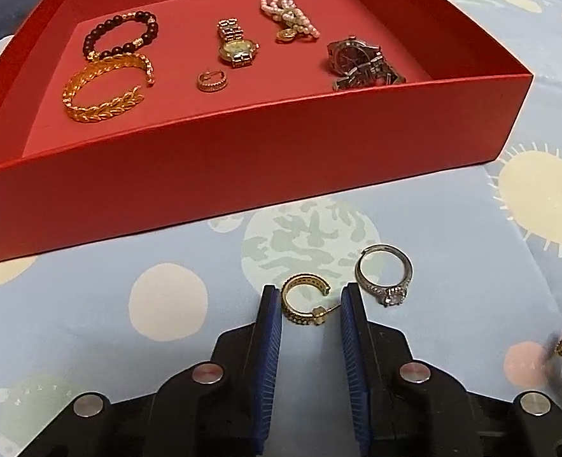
depth gap pixel (37, 120) vs pixel (535, 160) = 31mm
sensor-to-pixel (534, 339) distance = 115mm
camera-to-pixel (146, 322) distance = 129mm
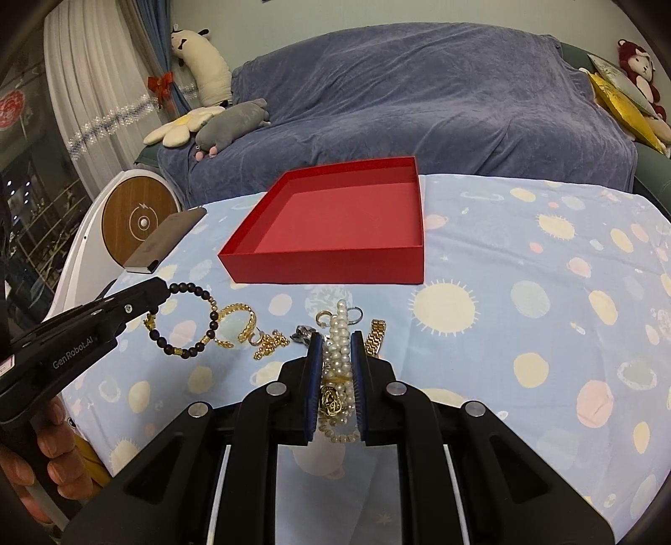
depth gap pixel (171, 211) vs pixel (407, 363) = 876mm
sensor-to-pixel (431, 368) distance = 189mm
camera-to-pixel (161, 217) distance = 1021mm
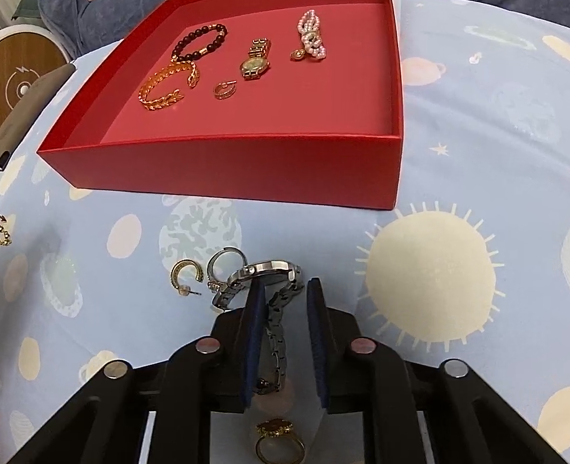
depth gap pixel (307, 33) vs pixel (190, 310) = 63mm
sensor-to-pixel (265, 384) distance = 116mm
camera-to-pixel (160, 345) distance = 136mm
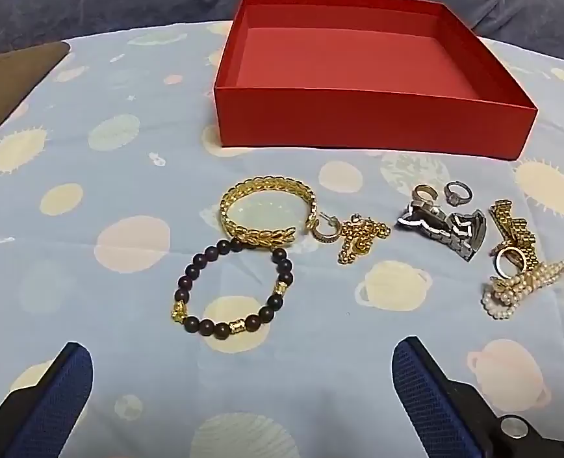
depth gap pixel (534, 23) vs pixel (206, 288) = 545mm
sensor-to-pixel (86, 422) distance = 158mm
camera-to-pixel (461, 407) distance = 79mm
